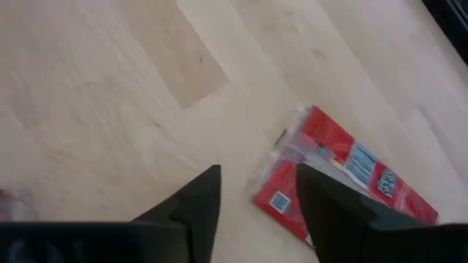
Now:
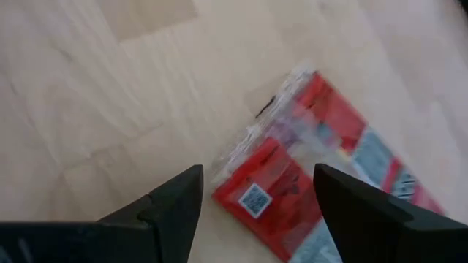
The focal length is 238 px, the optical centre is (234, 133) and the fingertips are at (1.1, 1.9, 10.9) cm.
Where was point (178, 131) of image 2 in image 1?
[225, 162]
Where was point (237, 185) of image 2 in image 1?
[267, 193]
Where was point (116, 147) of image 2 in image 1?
[189, 176]
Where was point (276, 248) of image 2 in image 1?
[297, 232]
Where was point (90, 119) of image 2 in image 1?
[174, 161]
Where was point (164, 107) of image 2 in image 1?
[216, 148]
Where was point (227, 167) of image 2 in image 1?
[259, 182]
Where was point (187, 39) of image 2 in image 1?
[225, 99]
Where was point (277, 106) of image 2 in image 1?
[288, 136]
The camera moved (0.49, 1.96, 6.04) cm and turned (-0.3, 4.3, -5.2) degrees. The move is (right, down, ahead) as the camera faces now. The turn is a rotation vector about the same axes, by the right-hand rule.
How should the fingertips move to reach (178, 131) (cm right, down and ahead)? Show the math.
In image 1: (225, 162)
Lens distortion: small
Corrected for the turn = (225, 162) rotated by (0.3, -4.3, 5.2) degrees = (205, 159)
Shift in y = 159 − 131 = 28 px
Pixels from centre = 159 − 133 = 26 px
Depth = (focal length × move down − pixels from centre × move ahead) / shift = (238 × 1.96 − 26 × 6.04) / 28 = (466.48 − 157.04) / 28 = 309.44 / 28 = 11.1 cm
Right of the camera = (x − centre x) × depth / focal length = (178 − 234) × 11.1 / 238 = -2.6 cm
Down from the camera = (y − centre y) × depth / focal length = (131 − 133) × 11.1 / 238 = -0.1 cm
Offset = (right, down, depth) − fingertips = (-2.6, -0.1, 11.1) − (1.1, 1.9, 10.9) = (-3.7, -2.0, 0.2) cm
Between the fingers? maybe
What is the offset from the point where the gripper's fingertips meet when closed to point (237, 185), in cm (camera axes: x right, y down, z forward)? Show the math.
In image 1: (267, 193)
Lens distortion: small
Corrected for the turn = (267, 193) rotated by (0.3, -4.3, 5.2) degrees = (243, 193)
Shift in y = 193 − 185 = 8 px, too small to triangulate
Estimated depth ≈ 11.1 cm
Right of the camera = (x − centre x) × depth / focal length = (237 − 234) × 11.1 / 238 = 0.1 cm
Down from the camera = (y − centre y) × depth / focal length = (185 − 133) × 11.1 / 238 = 2.4 cm
Offset = (right, down, depth) − fingertips = (0.1, 2.4, 11.1) − (1.1, 1.9, 10.9) = (-1.0, 0.5, 0.2) cm
Between the fingers? yes
